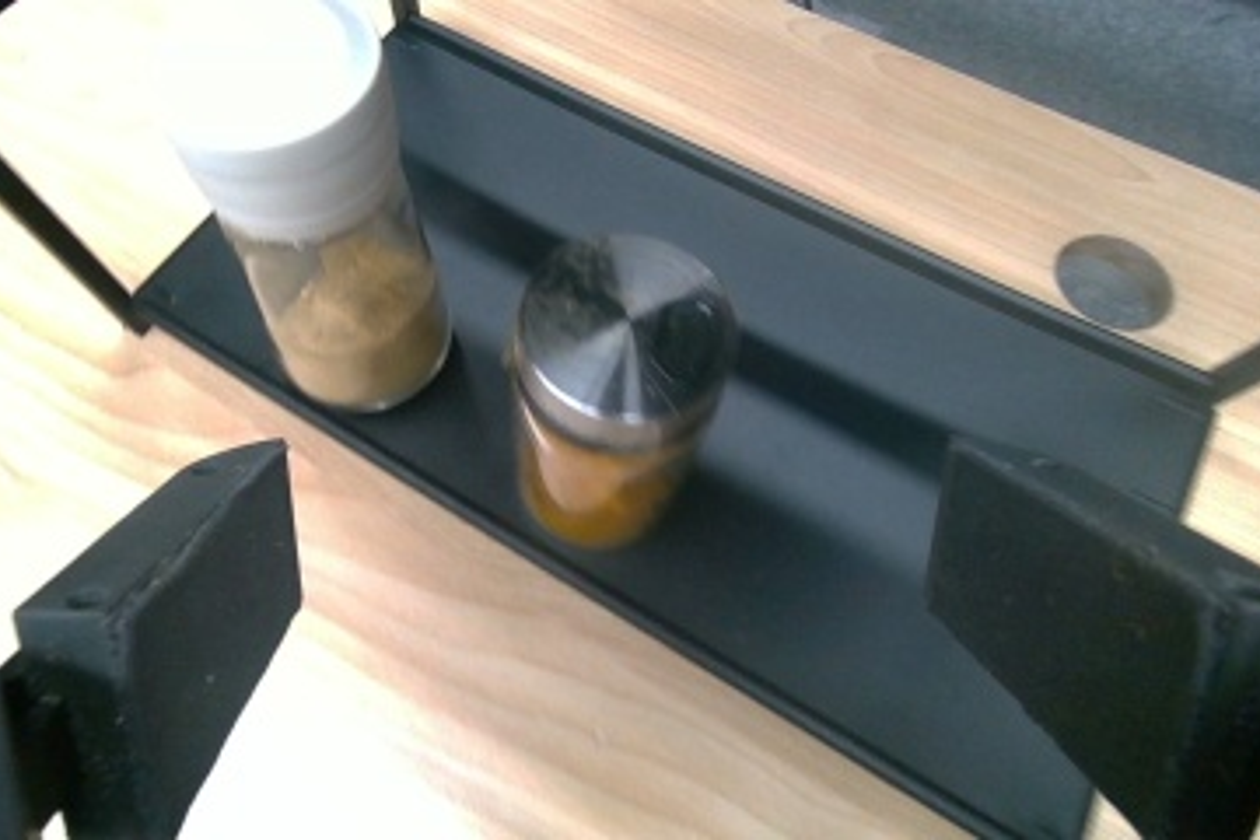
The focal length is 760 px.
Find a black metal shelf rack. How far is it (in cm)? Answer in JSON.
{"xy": [848, 579], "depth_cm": 28.1}
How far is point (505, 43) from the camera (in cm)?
40.5
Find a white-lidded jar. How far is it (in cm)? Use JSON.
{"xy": [316, 225], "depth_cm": 21.0}
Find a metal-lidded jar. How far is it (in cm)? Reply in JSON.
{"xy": [614, 386], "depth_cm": 18.7}
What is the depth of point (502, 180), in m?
0.36
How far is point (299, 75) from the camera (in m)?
0.19
